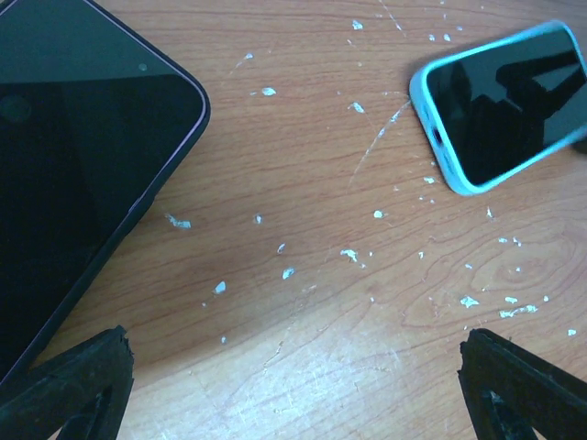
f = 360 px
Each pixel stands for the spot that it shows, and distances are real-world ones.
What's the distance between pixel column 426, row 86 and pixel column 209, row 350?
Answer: Best guess: 16.8cm.
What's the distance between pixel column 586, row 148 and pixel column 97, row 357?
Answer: Best guess: 31.8cm.
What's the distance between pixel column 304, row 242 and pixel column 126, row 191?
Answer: Best guess: 7.8cm.
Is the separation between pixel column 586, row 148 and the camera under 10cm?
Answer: no
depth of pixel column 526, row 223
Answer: 22.5cm, roughly.
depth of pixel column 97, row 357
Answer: Approximately 7.9cm.
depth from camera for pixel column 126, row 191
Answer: Roughly 12.7cm.
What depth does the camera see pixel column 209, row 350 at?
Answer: The depth is 14.4cm.
